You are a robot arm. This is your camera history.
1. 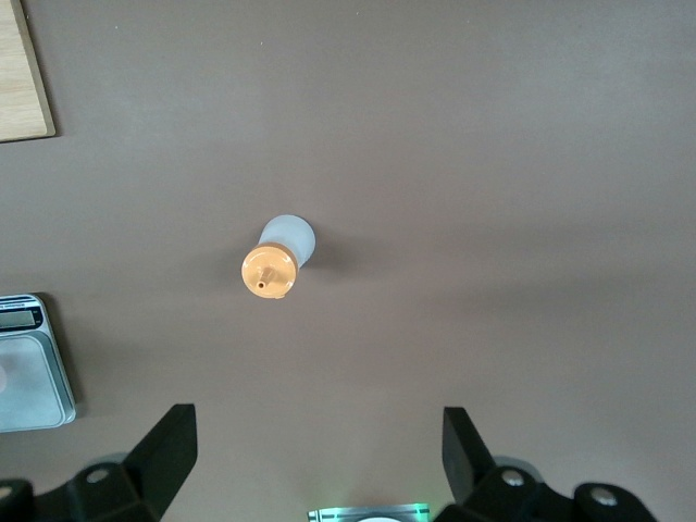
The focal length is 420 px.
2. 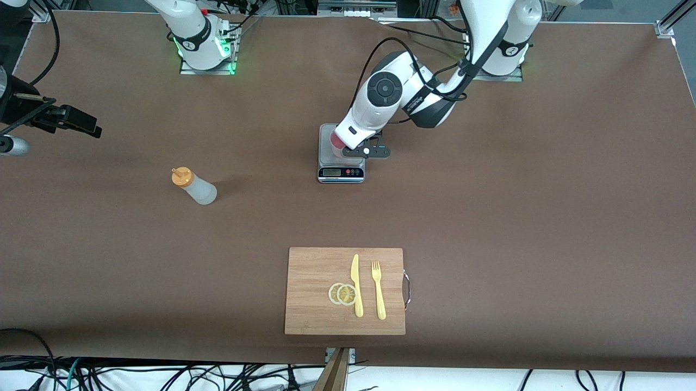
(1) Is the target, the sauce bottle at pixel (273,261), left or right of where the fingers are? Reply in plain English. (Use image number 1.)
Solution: Left!
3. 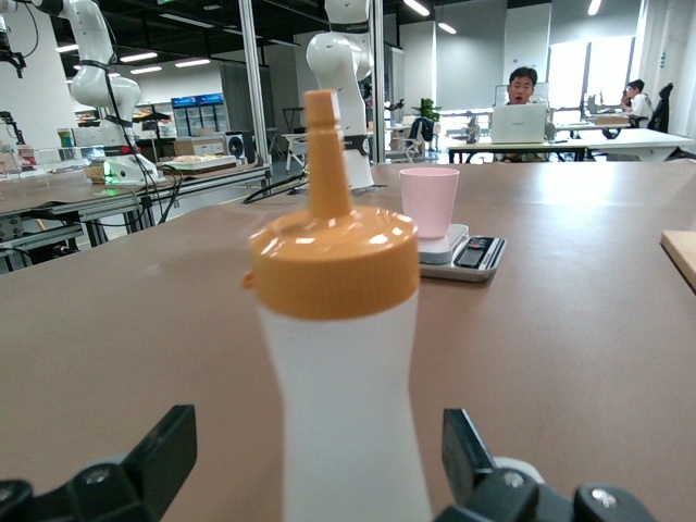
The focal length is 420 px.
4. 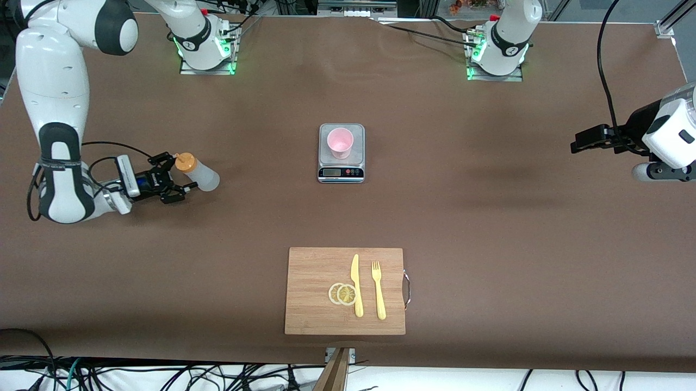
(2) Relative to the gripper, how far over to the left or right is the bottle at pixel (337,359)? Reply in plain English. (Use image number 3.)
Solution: I'd say 0.7 cm right.
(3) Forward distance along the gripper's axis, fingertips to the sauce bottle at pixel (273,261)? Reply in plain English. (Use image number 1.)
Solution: Roughly 25.0 cm ahead of the tips.
